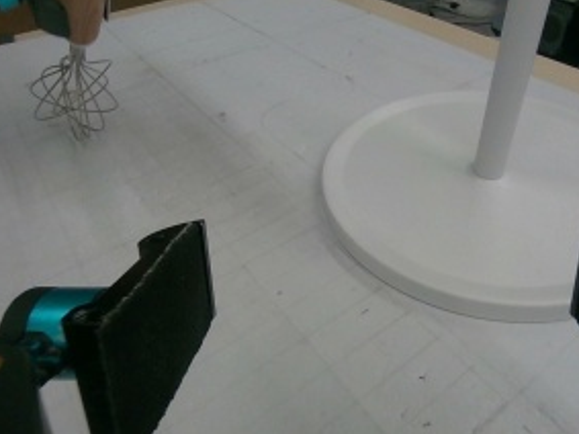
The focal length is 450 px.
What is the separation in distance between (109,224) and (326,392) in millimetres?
172

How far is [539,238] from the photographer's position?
0.714ft

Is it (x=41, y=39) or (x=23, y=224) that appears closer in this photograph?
(x=23, y=224)

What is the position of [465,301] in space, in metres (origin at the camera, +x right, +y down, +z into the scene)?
(0.082, 0.039, 0.197)

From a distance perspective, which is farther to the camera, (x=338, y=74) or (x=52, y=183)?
(x=338, y=74)

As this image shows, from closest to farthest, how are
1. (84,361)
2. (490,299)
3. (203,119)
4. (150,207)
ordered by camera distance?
(84,361)
(490,299)
(150,207)
(203,119)

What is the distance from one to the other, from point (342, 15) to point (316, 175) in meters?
0.316

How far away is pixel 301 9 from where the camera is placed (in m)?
0.554

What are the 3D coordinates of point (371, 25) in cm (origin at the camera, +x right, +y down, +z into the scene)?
(9.4, -21.6, 49.8)

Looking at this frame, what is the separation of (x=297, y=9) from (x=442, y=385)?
1.645 ft

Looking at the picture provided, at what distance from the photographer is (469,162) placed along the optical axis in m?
0.272

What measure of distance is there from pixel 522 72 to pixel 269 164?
0.169 metres

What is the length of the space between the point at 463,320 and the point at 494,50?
1.092 feet

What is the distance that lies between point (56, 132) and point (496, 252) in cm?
33.9

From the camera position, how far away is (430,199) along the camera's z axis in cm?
25.1

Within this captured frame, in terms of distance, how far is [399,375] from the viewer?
0.605ft

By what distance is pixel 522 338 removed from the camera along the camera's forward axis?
0.189m

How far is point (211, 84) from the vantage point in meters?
0.414

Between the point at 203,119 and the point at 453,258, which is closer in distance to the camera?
the point at 453,258

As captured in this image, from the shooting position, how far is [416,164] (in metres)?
0.277

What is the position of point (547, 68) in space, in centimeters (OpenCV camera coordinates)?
(24.1, -13.9, 38.9)

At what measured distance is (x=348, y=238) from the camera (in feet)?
0.776

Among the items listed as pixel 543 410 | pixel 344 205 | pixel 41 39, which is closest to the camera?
pixel 543 410
